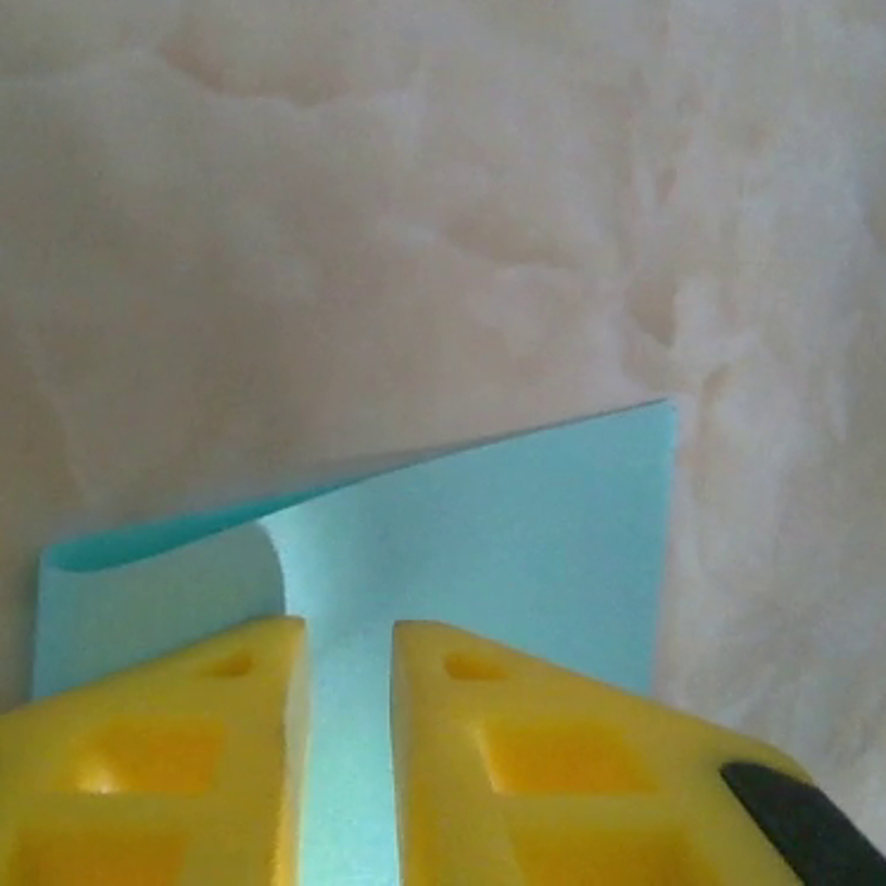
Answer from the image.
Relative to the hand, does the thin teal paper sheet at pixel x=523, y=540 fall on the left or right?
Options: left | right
right
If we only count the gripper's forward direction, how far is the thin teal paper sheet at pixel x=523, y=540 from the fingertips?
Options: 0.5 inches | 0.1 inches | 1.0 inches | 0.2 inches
1.0 inches
